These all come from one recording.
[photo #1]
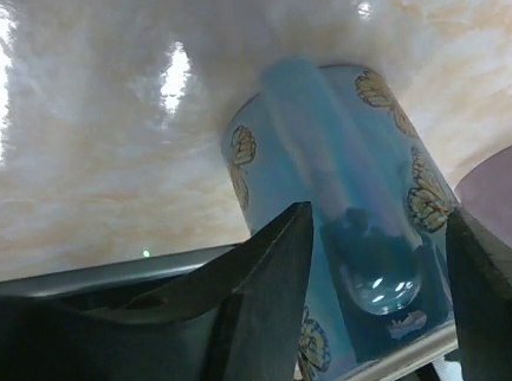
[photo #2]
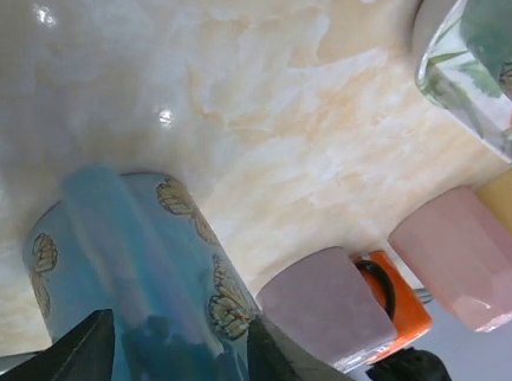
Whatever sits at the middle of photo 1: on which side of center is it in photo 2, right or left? Left
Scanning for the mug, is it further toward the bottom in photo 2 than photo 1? Yes
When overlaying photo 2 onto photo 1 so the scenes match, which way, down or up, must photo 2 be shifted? Up
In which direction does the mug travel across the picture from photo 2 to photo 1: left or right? Right
